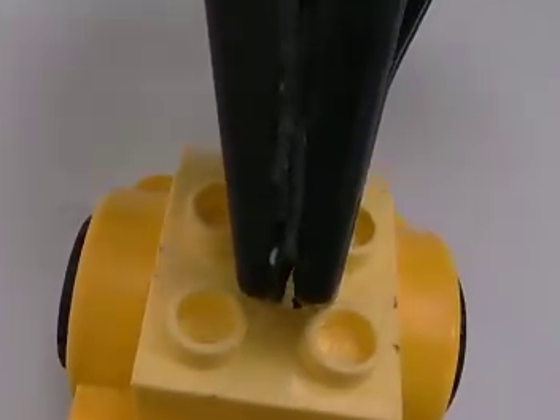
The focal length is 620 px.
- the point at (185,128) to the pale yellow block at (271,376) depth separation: 74 mm
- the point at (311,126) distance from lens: 64 mm
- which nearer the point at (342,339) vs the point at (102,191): the point at (342,339)
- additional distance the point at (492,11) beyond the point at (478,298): 62 mm
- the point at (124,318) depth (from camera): 85 mm
